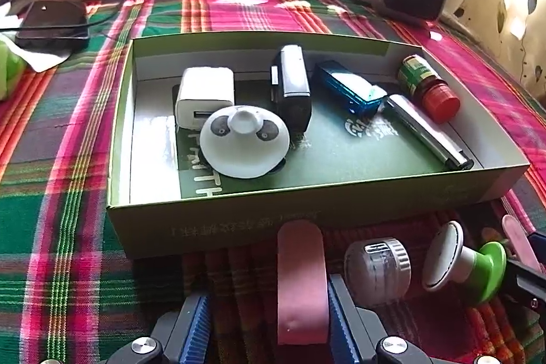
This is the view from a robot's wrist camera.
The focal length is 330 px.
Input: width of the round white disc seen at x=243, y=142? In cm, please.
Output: 4.6
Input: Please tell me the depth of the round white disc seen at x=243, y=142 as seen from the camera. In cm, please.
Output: 15.7
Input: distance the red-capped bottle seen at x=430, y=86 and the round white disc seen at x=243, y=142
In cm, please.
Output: 16.0
